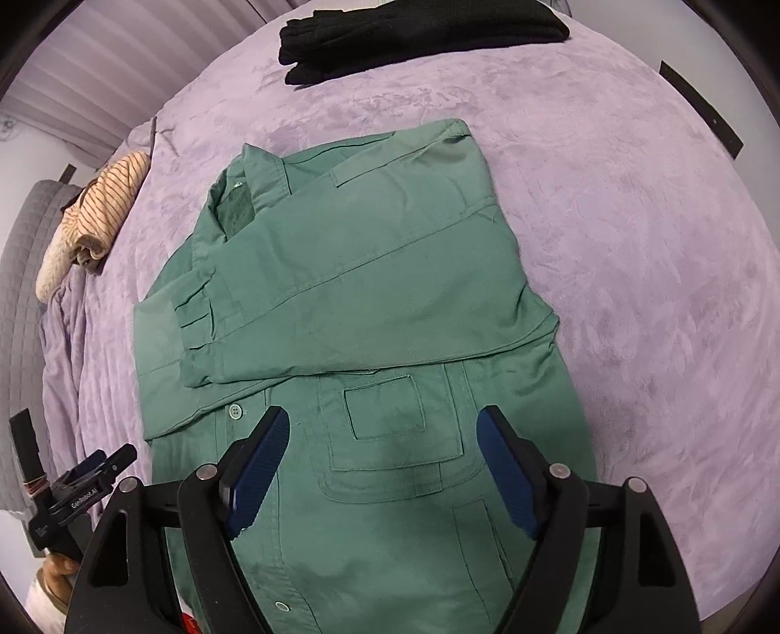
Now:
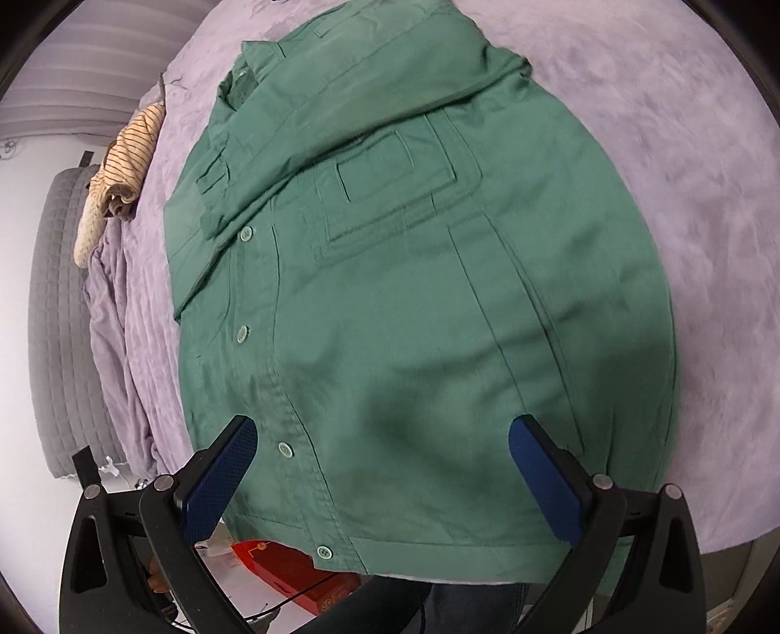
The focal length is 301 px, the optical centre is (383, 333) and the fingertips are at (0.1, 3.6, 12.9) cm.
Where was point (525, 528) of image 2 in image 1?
out of view
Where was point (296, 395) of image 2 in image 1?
[304, 587]
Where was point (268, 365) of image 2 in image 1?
[276, 561]
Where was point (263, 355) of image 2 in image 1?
[269, 551]
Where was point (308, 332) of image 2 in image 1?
[319, 554]
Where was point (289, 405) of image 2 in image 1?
[294, 588]
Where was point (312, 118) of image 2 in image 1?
[320, 321]
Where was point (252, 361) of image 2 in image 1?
[257, 551]
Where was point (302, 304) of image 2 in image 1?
[309, 526]
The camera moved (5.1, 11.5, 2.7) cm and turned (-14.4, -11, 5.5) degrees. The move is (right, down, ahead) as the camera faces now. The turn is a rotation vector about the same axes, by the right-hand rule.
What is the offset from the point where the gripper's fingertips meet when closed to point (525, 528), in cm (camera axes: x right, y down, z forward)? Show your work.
Same point in image 1: out of view, so can't triangulate
Depth ~ 12.6 cm
Right of the camera ~ 7.9 cm
Down from the camera ~ 10.8 cm
From the fingertips = (right, down, depth) - fingertips = (7.9, 10.8, 12.6) - (0.1, 3.6, 12.9) = (7.8, 7.2, -0.3) cm
Between the fingers? no
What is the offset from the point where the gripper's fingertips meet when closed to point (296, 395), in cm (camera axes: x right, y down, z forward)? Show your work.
Same point in image 1: (304, 587)
Lens distortion: too large to triangulate
Depth ~ 19.8 cm
Right of the camera ~ -6.0 cm
Down from the camera ~ 4.3 cm
From the fingertips = (right, down, depth) - fingertips = (-6.0, 4.3, 19.8) - (0.1, 3.6, 12.9) = (-6.1, 0.7, 6.9) cm
Between the fingers? no
